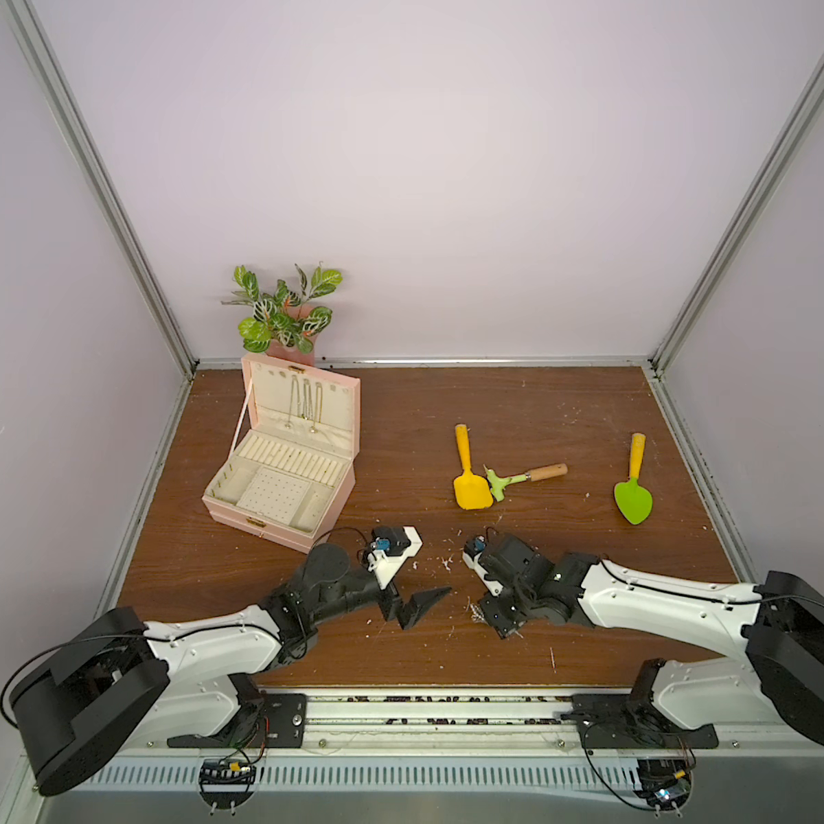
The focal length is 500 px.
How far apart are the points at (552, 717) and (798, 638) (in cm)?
41.1
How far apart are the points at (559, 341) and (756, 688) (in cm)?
84.6
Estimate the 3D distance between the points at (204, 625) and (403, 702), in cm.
39.3
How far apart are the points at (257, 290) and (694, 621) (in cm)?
85.0
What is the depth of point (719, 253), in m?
1.00
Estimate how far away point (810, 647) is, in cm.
46.0
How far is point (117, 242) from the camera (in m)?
0.97
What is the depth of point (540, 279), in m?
1.09
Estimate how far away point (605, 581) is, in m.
0.58
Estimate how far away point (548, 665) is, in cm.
80.4
